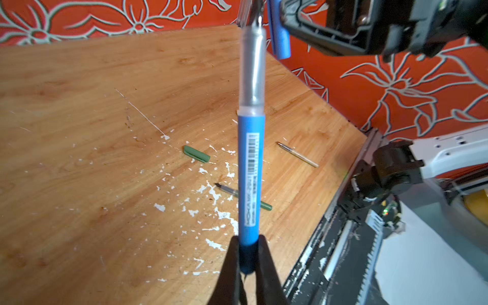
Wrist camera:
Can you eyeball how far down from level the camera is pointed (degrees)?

53

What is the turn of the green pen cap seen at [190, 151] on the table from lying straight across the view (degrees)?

18

